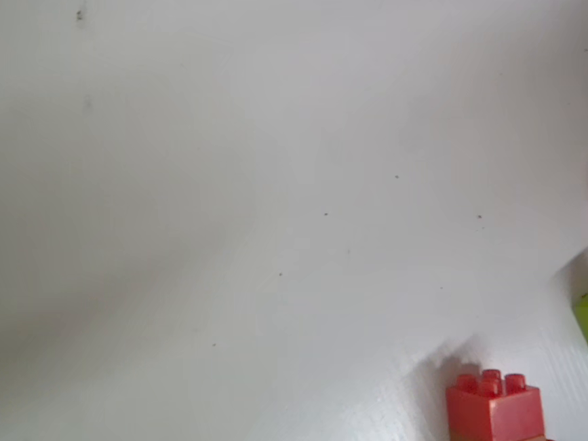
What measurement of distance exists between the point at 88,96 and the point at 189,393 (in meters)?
0.118

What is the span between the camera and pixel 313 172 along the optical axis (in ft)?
0.704

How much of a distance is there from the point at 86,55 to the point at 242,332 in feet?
0.404

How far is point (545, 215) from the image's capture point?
0.255 m

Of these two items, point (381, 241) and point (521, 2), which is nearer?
point (381, 241)

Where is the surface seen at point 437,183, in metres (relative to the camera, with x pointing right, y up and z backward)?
(0.077, 0.018, -0.235)

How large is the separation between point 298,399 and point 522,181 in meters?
0.171

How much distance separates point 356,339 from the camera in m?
0.209

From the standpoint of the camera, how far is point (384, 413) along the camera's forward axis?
8.21 inches

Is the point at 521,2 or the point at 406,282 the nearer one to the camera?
the point at 406,282

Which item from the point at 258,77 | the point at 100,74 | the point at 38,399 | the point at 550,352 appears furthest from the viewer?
the point at 550,352

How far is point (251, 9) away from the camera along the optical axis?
21.7cm

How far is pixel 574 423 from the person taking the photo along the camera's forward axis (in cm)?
24.1

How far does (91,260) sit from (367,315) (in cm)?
11.9

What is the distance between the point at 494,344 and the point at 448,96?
129 millimetres

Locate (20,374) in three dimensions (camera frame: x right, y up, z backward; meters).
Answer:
(-0.095, -0.051, -0.171)

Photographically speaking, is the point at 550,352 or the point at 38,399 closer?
the point at 38,399

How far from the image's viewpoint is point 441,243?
0.231m

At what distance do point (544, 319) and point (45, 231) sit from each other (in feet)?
0.813

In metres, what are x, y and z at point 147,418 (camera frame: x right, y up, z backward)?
(-0.055, -0.071, -0.180)

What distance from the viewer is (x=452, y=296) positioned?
0.228 metres

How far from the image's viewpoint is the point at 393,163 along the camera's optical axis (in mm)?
228

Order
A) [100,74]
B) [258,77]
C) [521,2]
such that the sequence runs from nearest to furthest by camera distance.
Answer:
1. [100,74]
2. [258,77]
3. [521,2]
